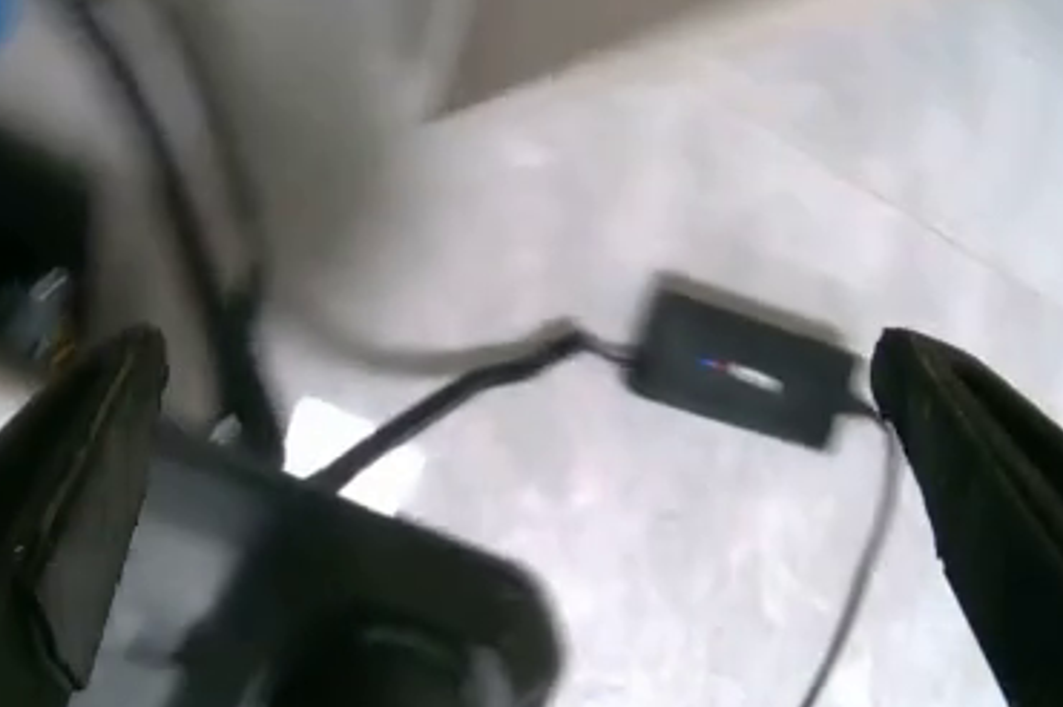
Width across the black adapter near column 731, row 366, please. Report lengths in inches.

Probably around 3.8 inches.

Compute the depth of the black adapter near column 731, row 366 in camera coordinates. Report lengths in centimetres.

Depth: 82.0 centimetres.

